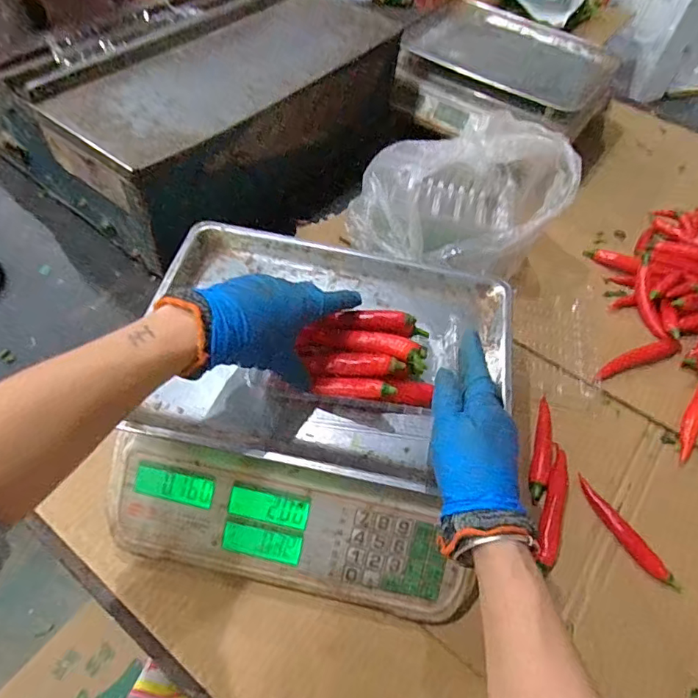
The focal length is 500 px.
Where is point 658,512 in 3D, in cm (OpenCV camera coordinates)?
(32.4, 17.1, 52.7)

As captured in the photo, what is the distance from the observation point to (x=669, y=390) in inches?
23.26

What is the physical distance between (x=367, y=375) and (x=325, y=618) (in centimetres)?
21.8

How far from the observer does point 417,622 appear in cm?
44.1

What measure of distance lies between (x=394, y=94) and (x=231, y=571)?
726 mm

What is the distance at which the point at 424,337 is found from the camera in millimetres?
483

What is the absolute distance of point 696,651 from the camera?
0.452m

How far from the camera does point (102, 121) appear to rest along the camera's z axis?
0.544m

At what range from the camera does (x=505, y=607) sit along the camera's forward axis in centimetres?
31.0

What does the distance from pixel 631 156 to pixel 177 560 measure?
36.29 inches

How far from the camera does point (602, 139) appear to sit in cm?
89.0

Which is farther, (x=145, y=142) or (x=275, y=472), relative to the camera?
(x=145, y=142)

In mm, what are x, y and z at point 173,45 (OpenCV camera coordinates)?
(-226, -390, 648)

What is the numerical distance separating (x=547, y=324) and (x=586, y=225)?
0.223 meters

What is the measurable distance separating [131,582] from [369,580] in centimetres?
21.2

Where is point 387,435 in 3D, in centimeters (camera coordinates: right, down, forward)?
(3.3, 7.4, 43.3)

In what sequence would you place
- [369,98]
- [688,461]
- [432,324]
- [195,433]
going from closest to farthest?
[195,433]
[432,324]
[688,461]
[369,98]

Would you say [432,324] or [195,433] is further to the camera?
[432,324]

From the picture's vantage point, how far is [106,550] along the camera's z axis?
1.517ft

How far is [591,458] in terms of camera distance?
551 mm

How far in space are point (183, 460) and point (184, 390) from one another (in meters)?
0.061

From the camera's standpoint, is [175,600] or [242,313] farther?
[175,600]

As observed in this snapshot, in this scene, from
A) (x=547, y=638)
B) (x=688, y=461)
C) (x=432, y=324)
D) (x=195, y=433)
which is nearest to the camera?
(x=547, y=638)
